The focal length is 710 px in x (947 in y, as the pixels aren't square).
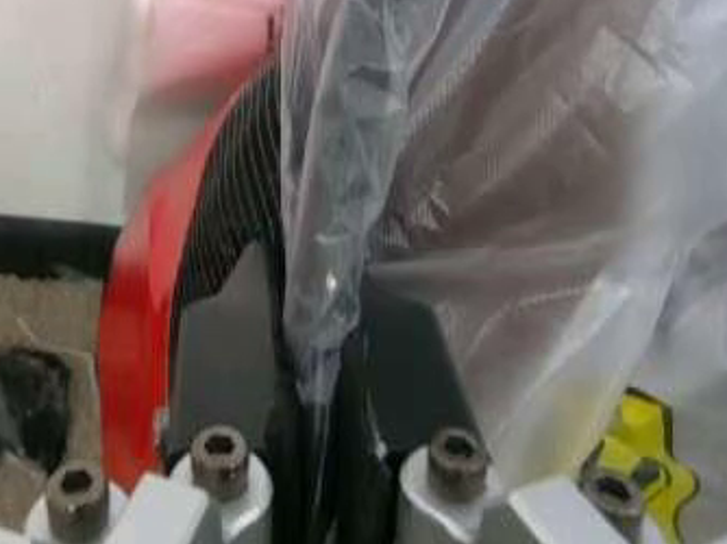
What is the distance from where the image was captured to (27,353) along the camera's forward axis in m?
0.478

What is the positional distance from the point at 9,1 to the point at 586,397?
309 millimetres

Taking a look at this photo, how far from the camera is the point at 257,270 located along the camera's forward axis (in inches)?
4.77

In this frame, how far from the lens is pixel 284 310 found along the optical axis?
4.44 inches

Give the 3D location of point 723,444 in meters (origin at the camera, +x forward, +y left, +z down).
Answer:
(0.202, -0.092, 0.034)

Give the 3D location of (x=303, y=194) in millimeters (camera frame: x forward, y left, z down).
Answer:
(110, 10, -9)

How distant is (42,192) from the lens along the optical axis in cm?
43.9

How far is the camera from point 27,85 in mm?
376

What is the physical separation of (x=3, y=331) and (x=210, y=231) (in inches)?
16.11

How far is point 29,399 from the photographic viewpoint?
467mm

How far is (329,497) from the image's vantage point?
0.106 m

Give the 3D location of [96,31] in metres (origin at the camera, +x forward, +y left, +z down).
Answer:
(0.367, 0.145, -0.099)

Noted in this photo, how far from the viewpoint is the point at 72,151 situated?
0.423 meters

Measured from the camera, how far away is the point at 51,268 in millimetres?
499
